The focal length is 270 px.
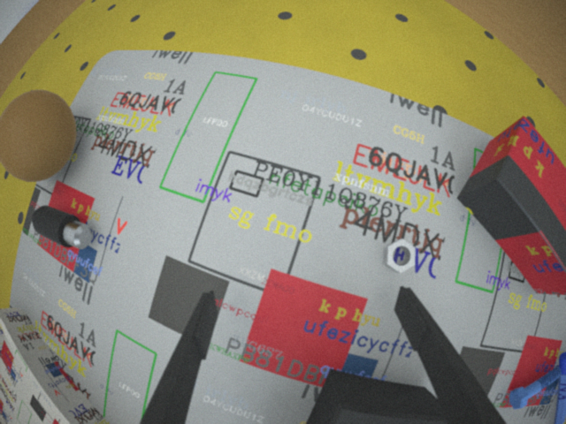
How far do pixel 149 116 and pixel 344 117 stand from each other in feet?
0.358

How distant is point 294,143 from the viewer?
4.97 inches

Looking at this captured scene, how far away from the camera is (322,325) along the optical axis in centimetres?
11.0

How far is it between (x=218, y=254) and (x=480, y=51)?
220mm

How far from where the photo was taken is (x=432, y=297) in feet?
0.354

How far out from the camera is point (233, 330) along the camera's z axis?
4.39 inches

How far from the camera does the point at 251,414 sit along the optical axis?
103mm

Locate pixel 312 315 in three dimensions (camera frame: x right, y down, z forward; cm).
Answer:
(1.3, 4.5, 11.1)

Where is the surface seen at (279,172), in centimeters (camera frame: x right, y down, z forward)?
(-0.2, -1.8, 12.4)

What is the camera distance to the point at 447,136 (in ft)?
0.401

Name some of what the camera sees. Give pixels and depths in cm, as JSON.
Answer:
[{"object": "nut", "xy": [408, 256], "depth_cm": 10.9}, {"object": "bolt", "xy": [523, 394], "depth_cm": 8.1}, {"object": "box", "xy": [523, 204], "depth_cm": 7.9}, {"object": "plug", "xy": [61, 227], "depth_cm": 10.9}, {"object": "ball", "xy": [36, 135], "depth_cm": 9.4}]

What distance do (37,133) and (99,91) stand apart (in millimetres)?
67

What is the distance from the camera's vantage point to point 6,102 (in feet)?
0.537

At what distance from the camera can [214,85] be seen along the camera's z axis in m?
0.136

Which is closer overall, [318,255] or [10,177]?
[318,255]

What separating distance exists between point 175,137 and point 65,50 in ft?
0.634
